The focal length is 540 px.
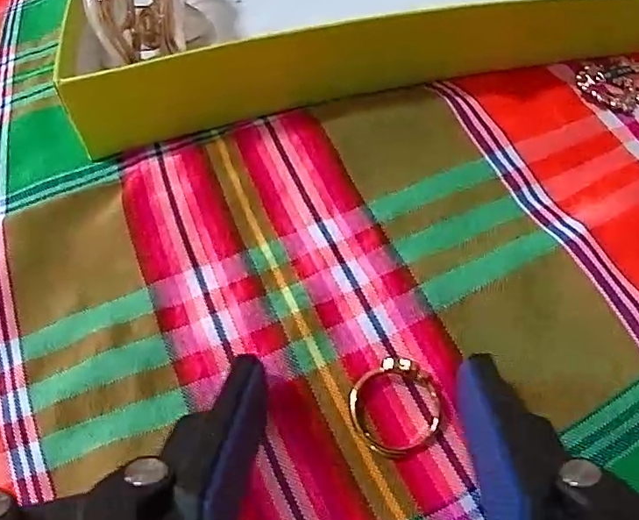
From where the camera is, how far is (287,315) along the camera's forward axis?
0.450ft

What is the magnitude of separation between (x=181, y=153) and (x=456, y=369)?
4.27 inches

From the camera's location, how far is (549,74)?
18.2 centimetres

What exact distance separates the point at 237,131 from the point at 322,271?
5.9 centimetres

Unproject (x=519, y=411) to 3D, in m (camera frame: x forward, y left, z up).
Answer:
(0.094, -0.037, -0.029)

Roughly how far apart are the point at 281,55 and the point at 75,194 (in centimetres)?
7.9

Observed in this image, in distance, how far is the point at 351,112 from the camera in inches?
6.79

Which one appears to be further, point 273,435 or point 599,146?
point 599,146

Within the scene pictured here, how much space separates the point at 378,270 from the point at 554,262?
0.162 ft

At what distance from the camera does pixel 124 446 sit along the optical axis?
0.391ft

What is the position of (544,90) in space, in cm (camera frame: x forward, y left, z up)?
(17.7, -8.1, 6.1)

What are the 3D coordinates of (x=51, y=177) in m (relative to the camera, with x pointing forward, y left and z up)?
(0.167, 0.092, 0.027)

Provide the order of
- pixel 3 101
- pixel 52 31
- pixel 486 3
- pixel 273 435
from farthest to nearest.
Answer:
pixel 52 31 > pixel 3 101 > pixel 486 3 > pixel 273 435

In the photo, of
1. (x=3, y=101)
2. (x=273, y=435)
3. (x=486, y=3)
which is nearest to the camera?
(x=273, y=435)

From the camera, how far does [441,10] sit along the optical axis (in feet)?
0.50

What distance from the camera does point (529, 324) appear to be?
131 millimetres

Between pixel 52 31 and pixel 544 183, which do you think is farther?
pixel 52 31

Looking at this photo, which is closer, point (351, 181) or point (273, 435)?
point (273, 435)

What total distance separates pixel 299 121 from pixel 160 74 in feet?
0.16

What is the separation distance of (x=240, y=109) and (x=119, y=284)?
0.07 metres

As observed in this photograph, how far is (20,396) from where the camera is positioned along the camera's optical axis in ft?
0.41

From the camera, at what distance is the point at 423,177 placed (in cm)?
15.9

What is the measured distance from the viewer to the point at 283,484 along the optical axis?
4.52 inches
